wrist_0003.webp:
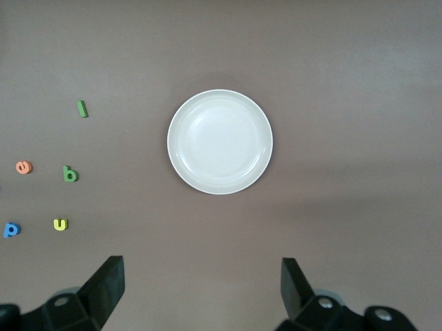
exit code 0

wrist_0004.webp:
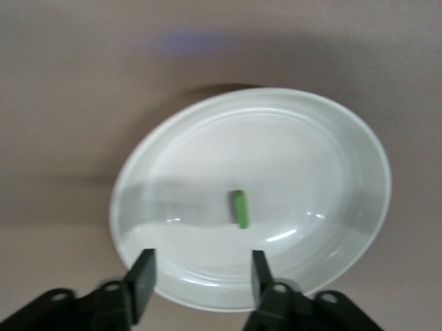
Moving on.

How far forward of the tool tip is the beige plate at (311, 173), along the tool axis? 0.04 m.
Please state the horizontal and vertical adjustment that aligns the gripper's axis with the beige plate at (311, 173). Slide 0.08 m right and 0.05 m up.
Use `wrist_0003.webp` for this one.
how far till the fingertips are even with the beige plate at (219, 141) Approximately 0.37 m.
